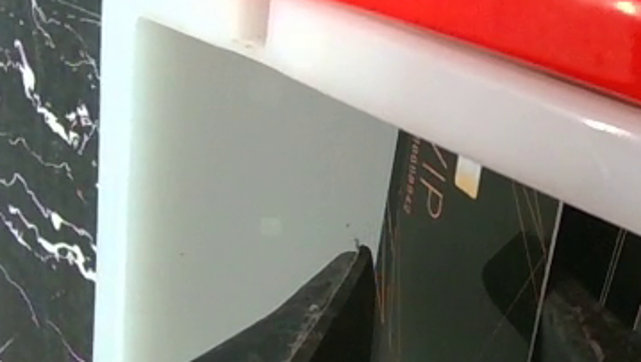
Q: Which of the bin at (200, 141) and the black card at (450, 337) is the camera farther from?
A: black card
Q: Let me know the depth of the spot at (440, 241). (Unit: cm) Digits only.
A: 15.4
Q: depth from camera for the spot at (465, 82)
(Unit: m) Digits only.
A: 0.077
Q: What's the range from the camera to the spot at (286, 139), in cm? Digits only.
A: 14.3
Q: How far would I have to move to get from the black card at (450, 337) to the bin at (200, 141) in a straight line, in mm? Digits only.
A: 62
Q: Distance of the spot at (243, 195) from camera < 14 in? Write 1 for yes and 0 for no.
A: 1
